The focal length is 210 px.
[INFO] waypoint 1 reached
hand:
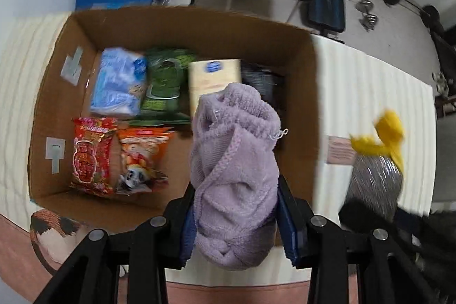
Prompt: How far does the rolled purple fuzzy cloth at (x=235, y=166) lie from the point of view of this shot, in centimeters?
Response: 9.1 centimeters

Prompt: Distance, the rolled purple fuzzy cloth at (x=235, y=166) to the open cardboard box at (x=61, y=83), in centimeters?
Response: 26.3 centimeters

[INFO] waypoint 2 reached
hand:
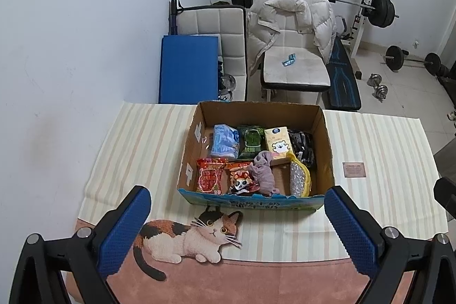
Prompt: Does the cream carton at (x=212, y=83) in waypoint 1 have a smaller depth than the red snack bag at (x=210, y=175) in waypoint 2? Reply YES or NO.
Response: YES

